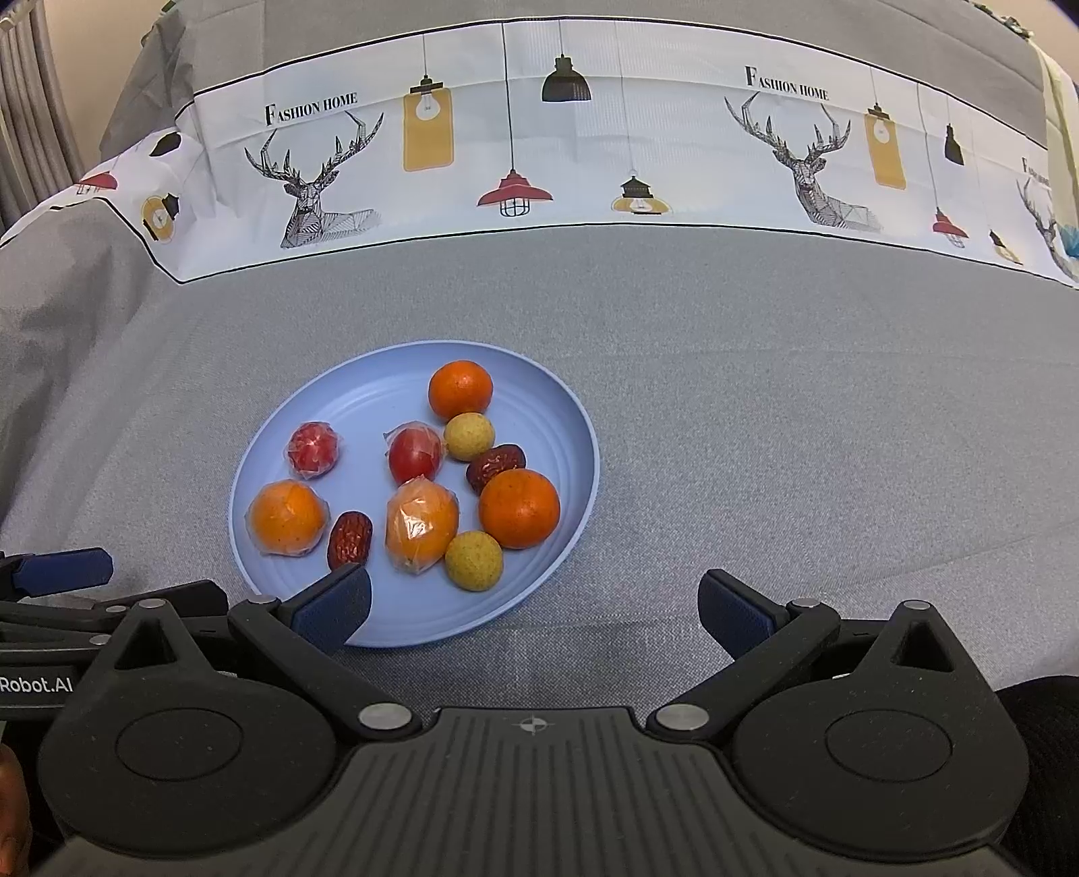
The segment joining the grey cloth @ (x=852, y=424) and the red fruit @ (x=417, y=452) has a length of 27.4 cm.
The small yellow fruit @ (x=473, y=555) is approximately 2.7 cm in width.
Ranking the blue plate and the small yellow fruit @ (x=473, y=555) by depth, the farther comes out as the blue plate.
